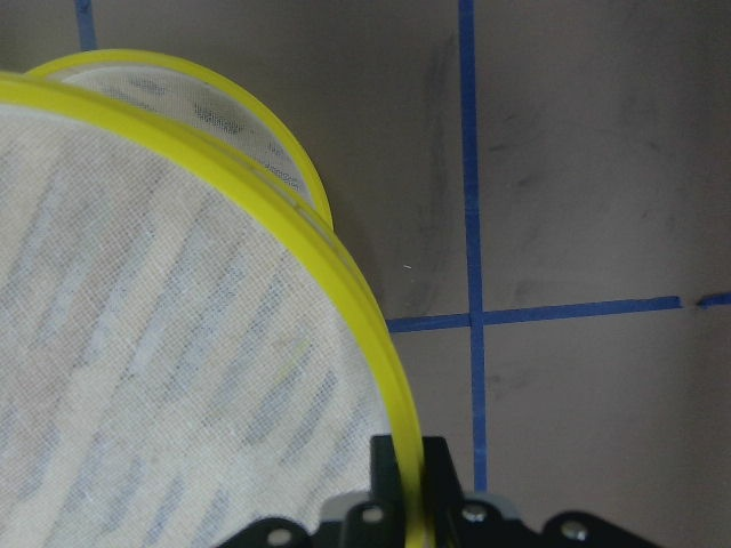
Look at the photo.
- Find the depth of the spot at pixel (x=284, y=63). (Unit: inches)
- 13.3 inches.
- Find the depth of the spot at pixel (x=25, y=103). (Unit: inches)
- 4.5 inches.
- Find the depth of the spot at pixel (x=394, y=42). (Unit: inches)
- 13.4 inches.
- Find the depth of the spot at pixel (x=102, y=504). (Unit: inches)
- 6.5 inches.
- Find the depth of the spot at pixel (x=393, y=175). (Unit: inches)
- 14.0 inches.
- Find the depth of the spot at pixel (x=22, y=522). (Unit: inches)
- 6.5 inches.
